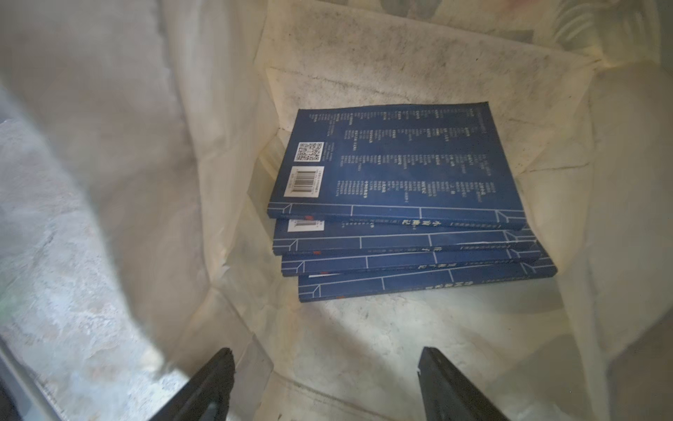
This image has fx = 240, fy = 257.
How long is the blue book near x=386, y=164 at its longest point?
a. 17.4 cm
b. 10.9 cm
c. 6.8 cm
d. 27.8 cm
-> a.
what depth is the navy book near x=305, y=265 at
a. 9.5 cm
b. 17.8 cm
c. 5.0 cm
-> b.
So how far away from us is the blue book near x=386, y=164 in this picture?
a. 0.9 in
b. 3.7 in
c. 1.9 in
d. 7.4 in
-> d.
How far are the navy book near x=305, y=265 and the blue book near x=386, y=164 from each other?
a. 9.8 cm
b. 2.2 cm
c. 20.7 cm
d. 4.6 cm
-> a.
